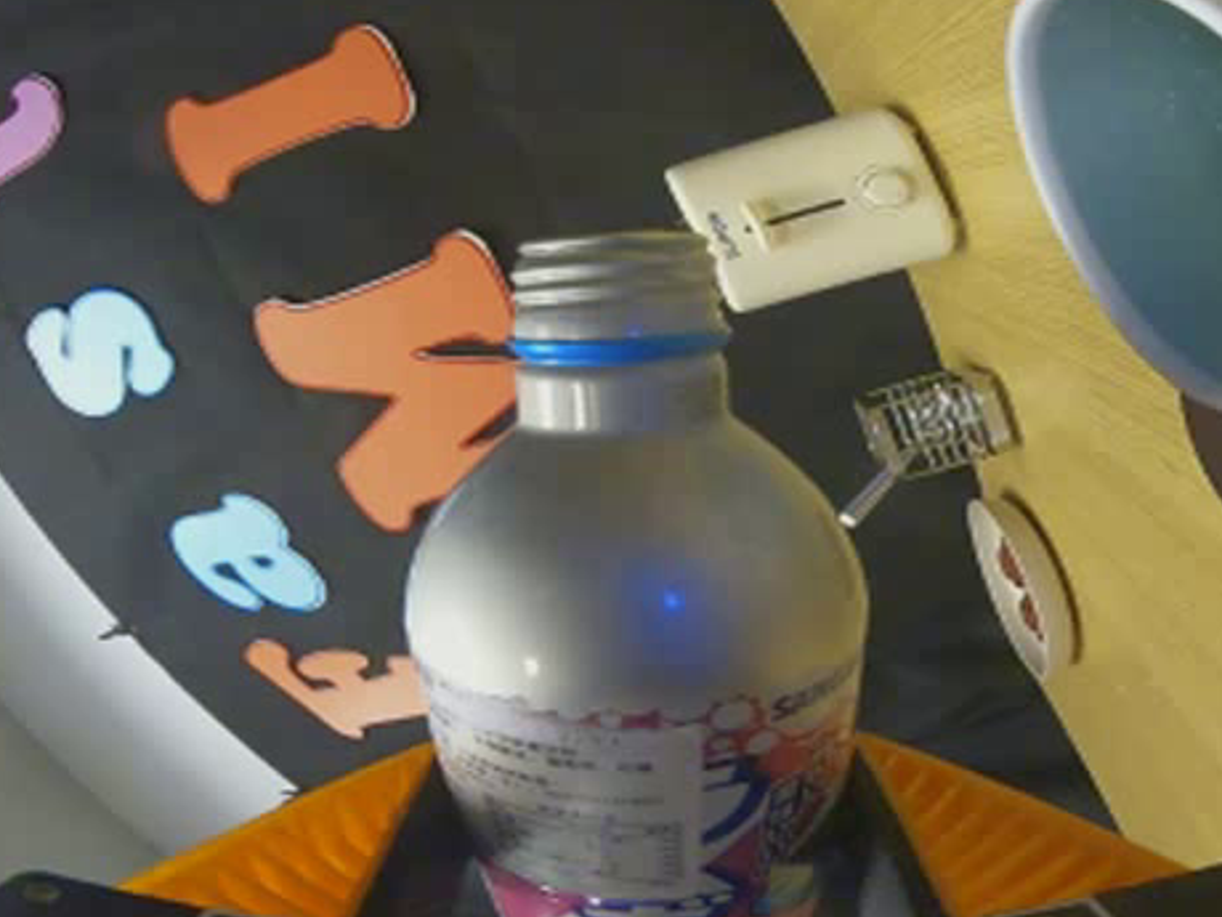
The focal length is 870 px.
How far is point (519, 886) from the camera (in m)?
0.115
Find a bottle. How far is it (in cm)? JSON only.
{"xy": [641, 604], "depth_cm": 9.4}
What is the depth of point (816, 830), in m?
0.115
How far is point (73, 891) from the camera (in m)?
0.073
